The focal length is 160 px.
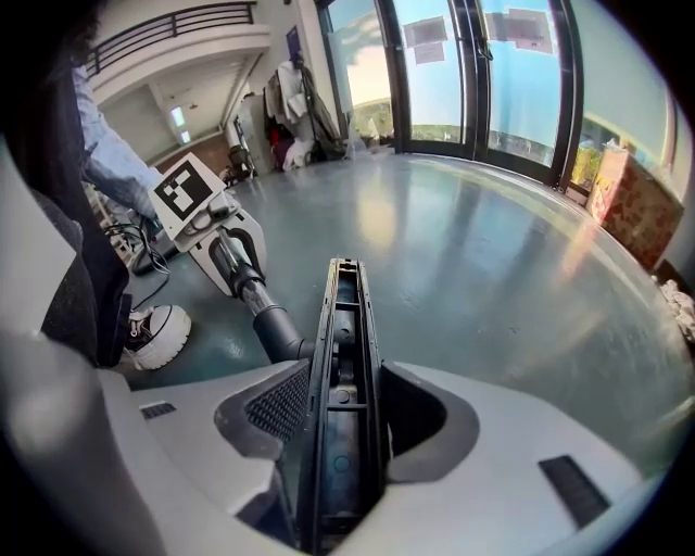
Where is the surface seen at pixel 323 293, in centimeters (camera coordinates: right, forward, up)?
(-3.4, 23.5, -1.8)

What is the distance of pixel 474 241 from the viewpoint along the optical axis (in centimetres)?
27.4

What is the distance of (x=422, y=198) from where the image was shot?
0.45 metres

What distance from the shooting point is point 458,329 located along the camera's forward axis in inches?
6.51

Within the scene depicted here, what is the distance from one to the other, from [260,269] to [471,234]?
1.362 ft

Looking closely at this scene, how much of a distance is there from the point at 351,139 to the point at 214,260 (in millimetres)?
2014

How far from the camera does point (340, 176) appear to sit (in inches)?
33.09

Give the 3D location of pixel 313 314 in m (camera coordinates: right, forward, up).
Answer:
(-0.044, 0.212, -0.043)

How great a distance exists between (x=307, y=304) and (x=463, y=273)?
23.9 centimetres

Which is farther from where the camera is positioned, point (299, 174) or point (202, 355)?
point (299, 174)

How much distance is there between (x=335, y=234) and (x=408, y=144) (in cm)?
190.7

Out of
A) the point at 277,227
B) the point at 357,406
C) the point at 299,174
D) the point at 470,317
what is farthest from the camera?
the point at 299,174

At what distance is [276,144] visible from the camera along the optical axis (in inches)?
67.75

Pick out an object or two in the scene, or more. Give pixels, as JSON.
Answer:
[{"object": "nozzle", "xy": [280, 332]}]

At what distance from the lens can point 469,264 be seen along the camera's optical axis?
234 mm

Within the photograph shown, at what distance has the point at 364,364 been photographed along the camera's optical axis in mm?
110

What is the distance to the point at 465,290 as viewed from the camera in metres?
0.20

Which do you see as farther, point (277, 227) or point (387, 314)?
point (277, 227)
